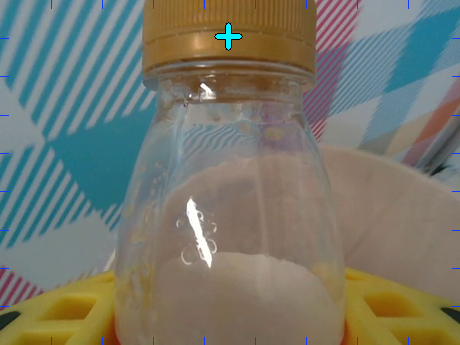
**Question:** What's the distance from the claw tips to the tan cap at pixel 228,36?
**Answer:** 0.073 m away.

